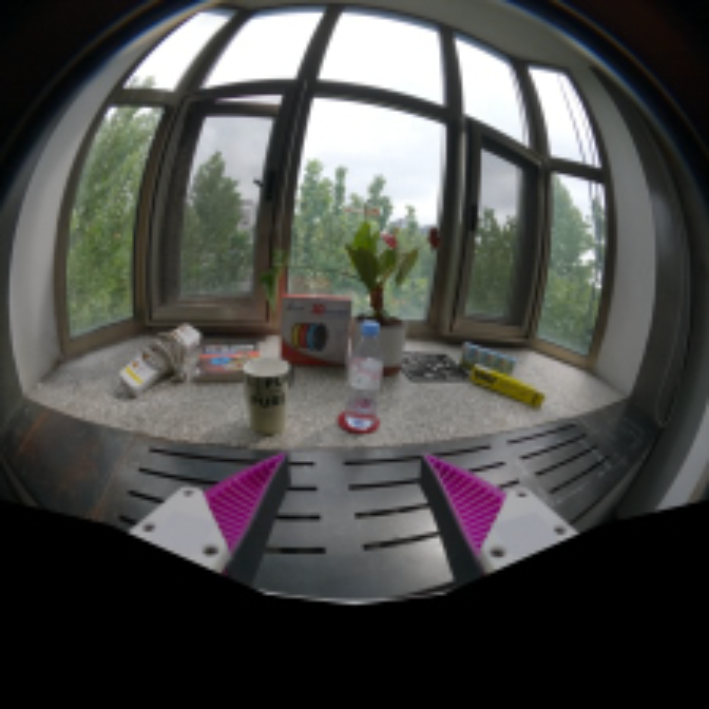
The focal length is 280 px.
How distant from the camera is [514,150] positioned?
0.900 metres

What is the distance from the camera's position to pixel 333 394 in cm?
69.5

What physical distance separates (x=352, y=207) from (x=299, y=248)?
277mm

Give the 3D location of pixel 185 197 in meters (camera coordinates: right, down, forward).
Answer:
(-0.694, -0.637, 0.831)

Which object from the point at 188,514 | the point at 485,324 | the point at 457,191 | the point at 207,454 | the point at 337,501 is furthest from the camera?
the point at 485,324

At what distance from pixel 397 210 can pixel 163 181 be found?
1.000m

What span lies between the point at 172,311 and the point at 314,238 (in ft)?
2.147

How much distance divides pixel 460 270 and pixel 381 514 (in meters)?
1.031

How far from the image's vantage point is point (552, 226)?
1.107 metres

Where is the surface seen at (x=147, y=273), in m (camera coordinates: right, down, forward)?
(-0.837, -0.321, 0.842)

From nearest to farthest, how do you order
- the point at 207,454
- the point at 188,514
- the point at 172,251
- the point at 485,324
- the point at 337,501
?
the point at 188,514, the point at 337,501, the point at 207,454, the point at 172,251, the point at 485,324

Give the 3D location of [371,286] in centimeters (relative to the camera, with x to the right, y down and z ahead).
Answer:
(4.8, -19.0, 77.0)

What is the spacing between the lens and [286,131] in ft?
2.534

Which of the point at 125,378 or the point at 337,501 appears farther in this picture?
the point at 125,378

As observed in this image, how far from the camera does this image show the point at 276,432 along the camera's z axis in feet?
1.676

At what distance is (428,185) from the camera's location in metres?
1.028

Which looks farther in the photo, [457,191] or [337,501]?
[457,191]

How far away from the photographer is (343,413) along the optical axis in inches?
23.92

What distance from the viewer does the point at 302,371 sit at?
803 millimetres

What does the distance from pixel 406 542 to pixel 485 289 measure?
4.000ft

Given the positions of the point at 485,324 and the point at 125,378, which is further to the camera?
the point at 485,324

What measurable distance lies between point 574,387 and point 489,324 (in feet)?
1.750

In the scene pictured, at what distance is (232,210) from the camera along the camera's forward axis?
90.4cm
